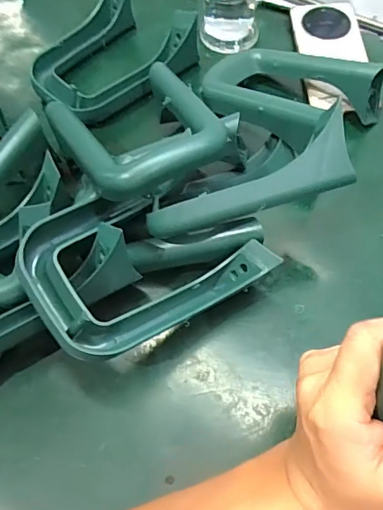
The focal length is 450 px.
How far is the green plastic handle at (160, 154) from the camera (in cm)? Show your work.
Endpoints: (72, 159), (201, 99)
Actual span ≈ 11.5 cm
Span in pixels = √((201 - 72)² + (159 - 99)²) = 142 px
Depth = focal length · actual span / span in pixels = 450 · 11.5 / 142 = 36.4 cm
